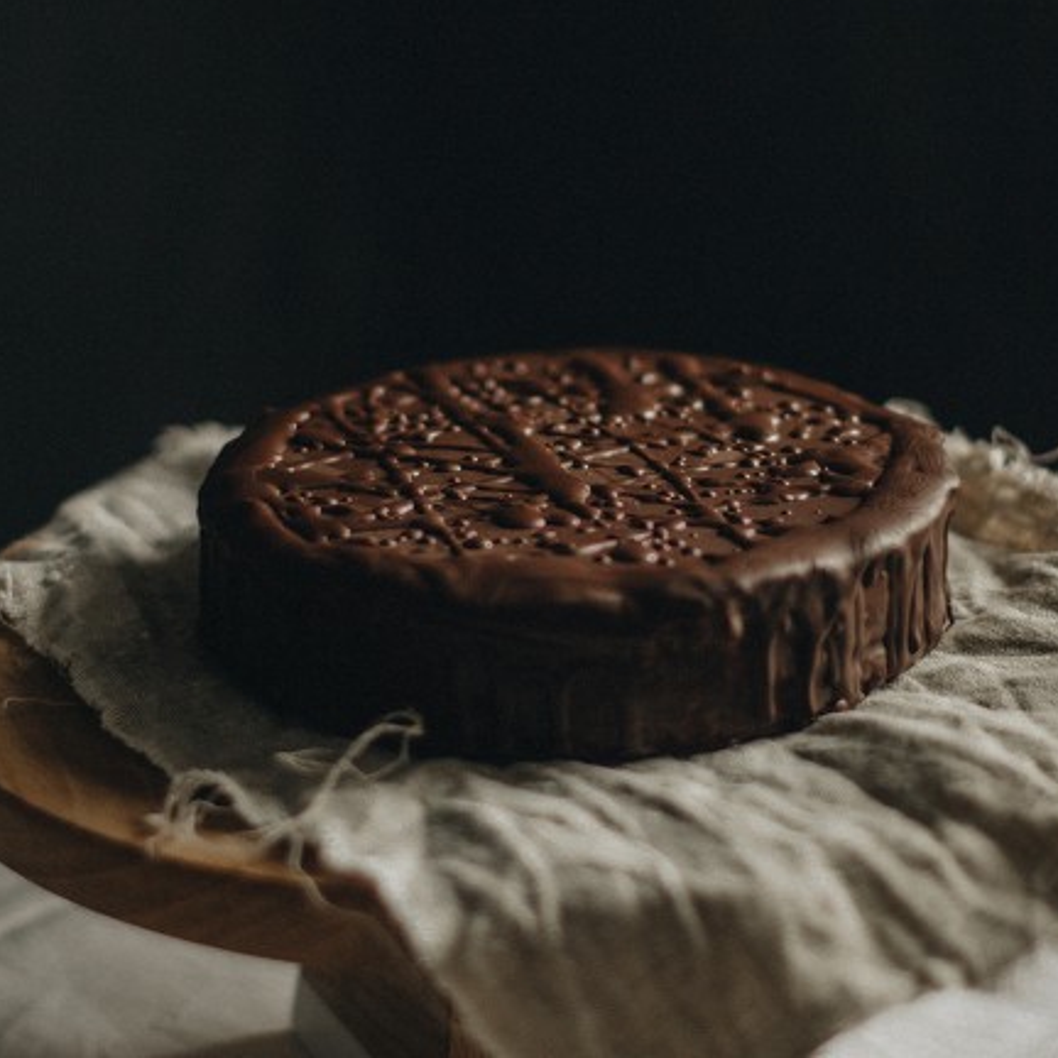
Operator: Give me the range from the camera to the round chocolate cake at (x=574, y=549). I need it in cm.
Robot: In this image, the depth of the round chocolate cake at (x=574, y=549) is roughly 72 cm.
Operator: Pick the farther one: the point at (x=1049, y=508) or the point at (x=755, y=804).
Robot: In this photo, of the point at (x=1049, y=508) and the point at (x=755, y=804), the more distant one is the point at (x=1049, y=508).
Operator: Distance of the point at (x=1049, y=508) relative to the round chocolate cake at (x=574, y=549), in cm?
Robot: In the real scene, the round chocolate cake at (x=574, y=549) and the point at (x=1049, y=508) are separated by 19 cm, point to point.
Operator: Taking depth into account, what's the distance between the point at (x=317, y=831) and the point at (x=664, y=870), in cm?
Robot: The estimated distance from the point at (x=664, y=870) to the point at (x=317, y=831) is 8 cm.
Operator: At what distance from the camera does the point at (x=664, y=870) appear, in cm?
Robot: From where the picture was taken, the point at (x=664, y=870) is about 66 cm away.
